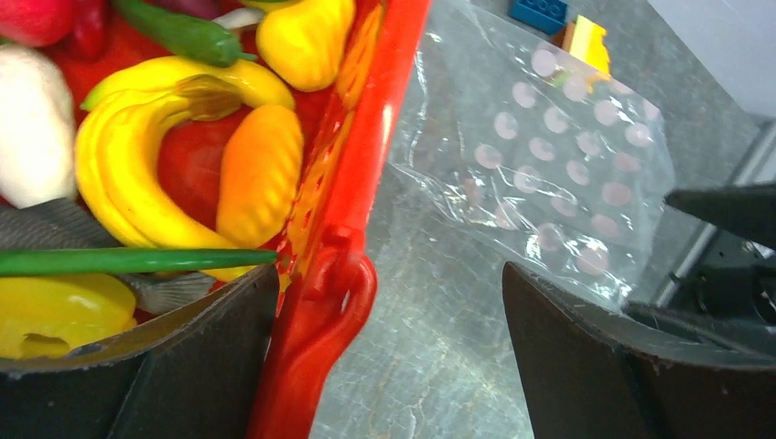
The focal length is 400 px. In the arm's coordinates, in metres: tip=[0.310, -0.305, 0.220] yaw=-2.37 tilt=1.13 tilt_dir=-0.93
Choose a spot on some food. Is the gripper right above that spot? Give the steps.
Food: pixel (265, 146)
Spot straight below the gripper: (330, 294)
Offset right in the image ≈ -0.055 m
Offset up in the image ≈ 0.093 m
Image right, in the arm's axes = (cos(yaw), sin(yaw)) = (cos(-2.37), sin(-2.37)) = (-0.717, -0.697)
Image up, in the arm's axes = (-sin(yaw), cos(yaw)) = (0.697, -0.717)
Move = offset right × image right + offset up × image up = -0.055 × (-0.717, -0.697) + 0.093 × (0.697, -0.717) = (0.104, -0.028) m
New position = tip + move = (0.310, -0.305) + (0.104, -0.028) = (0.414, -0.333) m
Distance to move = √(0.104² + (-0.028)²) = 0.108 m
Lined up (within 0.02 m)? 0.108 ≥ 0.02, so no
